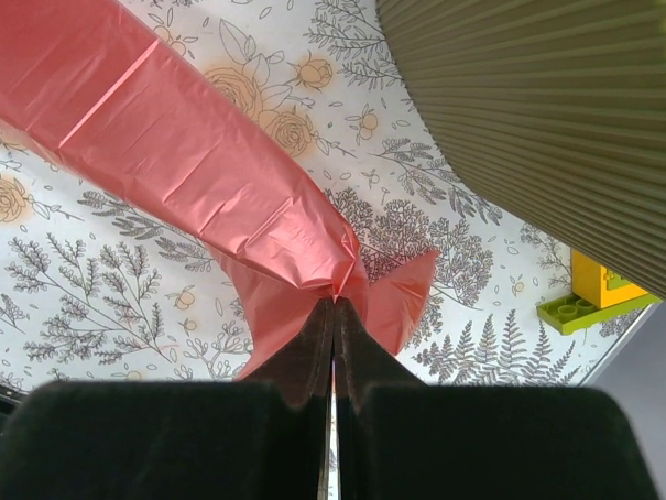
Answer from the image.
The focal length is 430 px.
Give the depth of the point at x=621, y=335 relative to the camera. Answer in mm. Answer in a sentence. In this image, the depth of the point at x=621, y=335 is roughly 376 millimeters.
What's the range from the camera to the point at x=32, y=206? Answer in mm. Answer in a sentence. Along the camera's viewing axis, the point at x=32, y=206 is 255 millimeters out.
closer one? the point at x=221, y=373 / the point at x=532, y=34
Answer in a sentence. Between the point at x=221, y=373 and the point at x=532, y=34, the one closer to the camera is the point at x=532, y=34.
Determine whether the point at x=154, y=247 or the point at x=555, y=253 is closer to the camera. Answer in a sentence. Measured from the camera, the closer of the point at x=154, y=247 and the point at x=555, y=253 is the point at x=154, y=247.
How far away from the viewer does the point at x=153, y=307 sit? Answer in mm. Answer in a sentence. Looking through the camera, the point at x=153, y=307 is about 288 millimeters away.
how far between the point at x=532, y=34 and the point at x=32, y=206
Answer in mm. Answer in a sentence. The direct distance between the point at x=532, y=34 and the point at x=32, y=206 works out to 272 millimeters.
